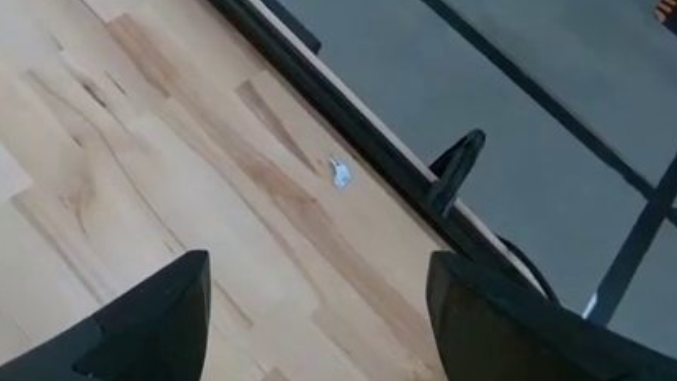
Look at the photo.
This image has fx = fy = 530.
**Question:** Which lies at a shorter distance from the camera: the spot at (108, 265) or the spot at (244, 198)? Answer in a sentence.
**Answer:** Between the spot at (244, 198) and the spot at (108, 265), the nearer to the camera turns out to be the spot at (108, 265).

**Question:** depth of the spot at (450, 188)
Answer in a sentence.
**Answer:** The estimated depth of the spot at (450, 188) from the camera is 45.8 cm.

**Question:** From where this photo was taken, how far away is the spot at (630, 210)? Answer in a sentence.
**Answer:** The distance between the camera and the spot at (630, 210) comes out to 170.7 cm.

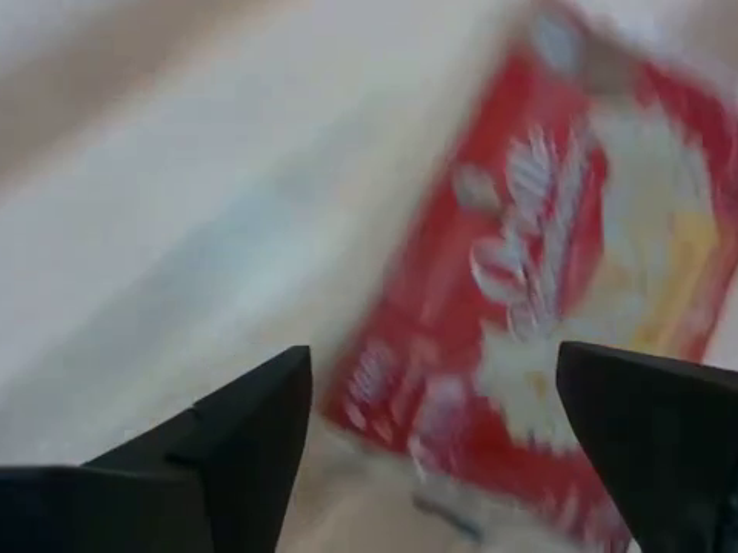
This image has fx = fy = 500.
**Question:** depth of the spot at (632, 406)
Answer in a sentence.
**Answer:** The estimated depth of the spot at (632, 406) from the camera is 7.7 cm.

**Question:** From where this photo was taken, how far away is the spot at (200, 108)? Answer in a sentence.
**Answer:** The distance between the camera and the spot at (200, 108) comes out to 15.2 cm.

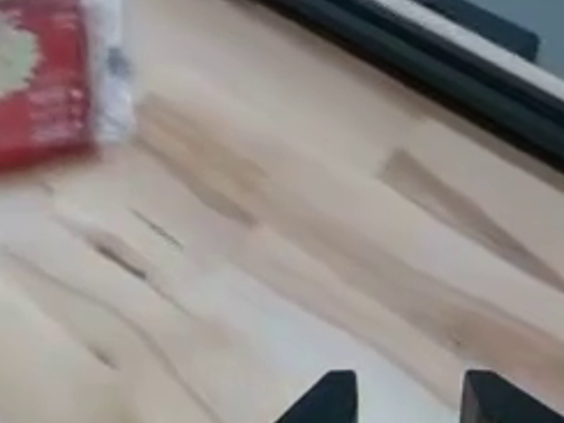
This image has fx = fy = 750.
**Question:** depth of the spot at (502, 287)
Answer in a sentence.
**Answer:** The estimated depth of the spot at (502, 287) from the camera is 29.6 cm.

**Question:** From where this photo was taken, how far away is the spot at (47, 345)? Answer in a sentence.
**Answer:** The distance between the camera and the spot at (47, 345) comes out to 31.2 cm.

